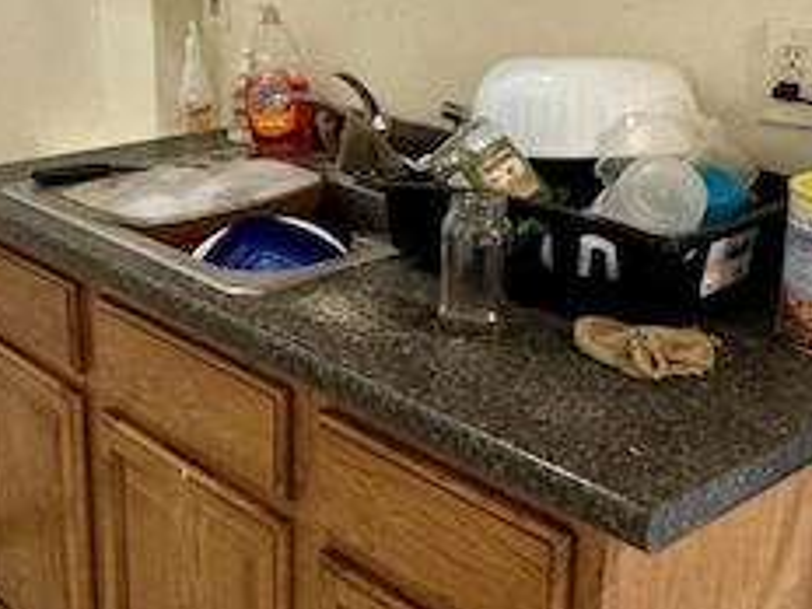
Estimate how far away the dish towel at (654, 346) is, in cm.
121.9
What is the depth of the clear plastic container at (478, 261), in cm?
136.8
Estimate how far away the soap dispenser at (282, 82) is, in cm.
205.5
